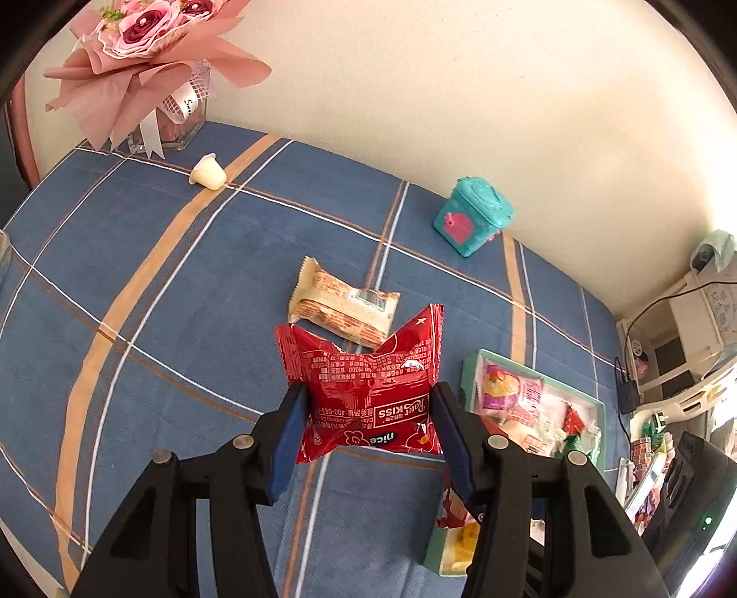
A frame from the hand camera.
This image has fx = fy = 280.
depth of the spot at (434,360)
(a) 116 millimetres (b) 55 millimetres (c) 247 millimetres
(a)
Compare the depth of the spot at (164,117) and the spot at (585,245). Which is farther?
(a) the spot at (164,117) (b) the spot at (585,245)
(b)
Which would the camera see as farther away: the spot at (318,169) or the spot at (343,531)?
(a) the spot at (343,531) (b) the spot at (318,169)
(b)
Depth to the spot at (254,156), please.
(a) 335 millimetres (b) 633 millimetres (c) 94 millimetres (d) 177 millimetres
(a)
